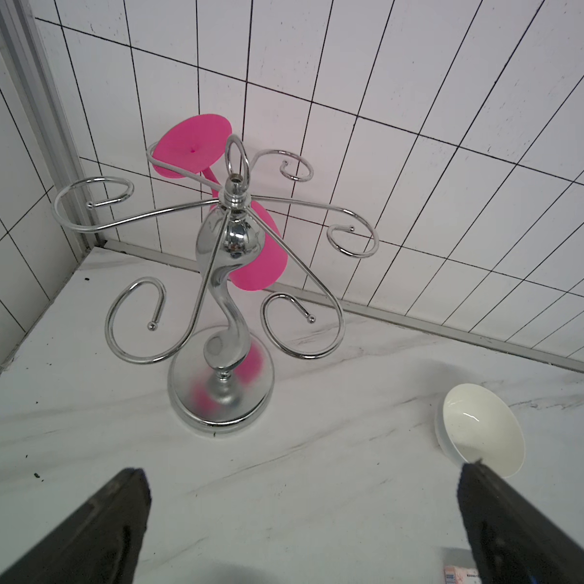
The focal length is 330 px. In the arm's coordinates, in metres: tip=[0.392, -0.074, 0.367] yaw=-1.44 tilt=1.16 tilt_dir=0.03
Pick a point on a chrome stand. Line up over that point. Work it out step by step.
Chrome stand: at (208, 351)
Where the gripper would land: (218, 549)
Gap right in the picture ~ -0.042 m
Gap up in the picture ~ 0.180 m
Picture right, in the arm's axes = (cos(yaw), sin(yaw)) = (cos(-1.44), sin(-1.44)) = (0.130, -0.991)
Picture up, in the arm's axes = (-sin(yaw), cos(yaw)) = (0.991, 0.130)
Move = gap right * picture right + gap up * picture up = -0.042 * (0.130, -0.991) + 0.180 * (0.991, 0.130) = (0.173, 0.065) m
Target = tip + move = (0.392, -0.074) + (0.173, 0.065) = (0.565, -0.009) m
Distance to move = sqrt(0.173**2 + 0.065**2) = 0.185 m
Lined up before the move (within 0.02 m)? 0.185 >= 0.02, so no
